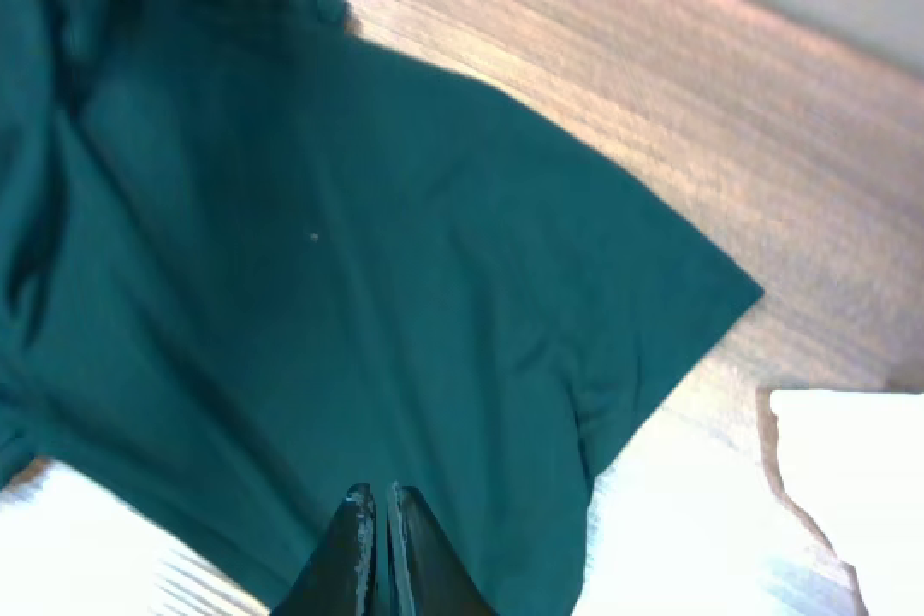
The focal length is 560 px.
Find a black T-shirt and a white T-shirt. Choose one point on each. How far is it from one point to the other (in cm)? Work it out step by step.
Black T-shirt: at (313, 272), depth: about 38.6 cm
White T-shirt: at (878, 497), depth: about 35.8 cm
Gap across the image: about 40.0 cm
Depth gap = 38.6 - 35.8 = 2.8 cm
Straight-line distance = sqrt(gap across the image^2 + depth gap^2) = sqrt(40.0^2 + 2.8^2) = 40.1 cm
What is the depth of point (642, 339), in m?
0.385
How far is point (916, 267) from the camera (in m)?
0.406
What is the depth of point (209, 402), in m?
0.367
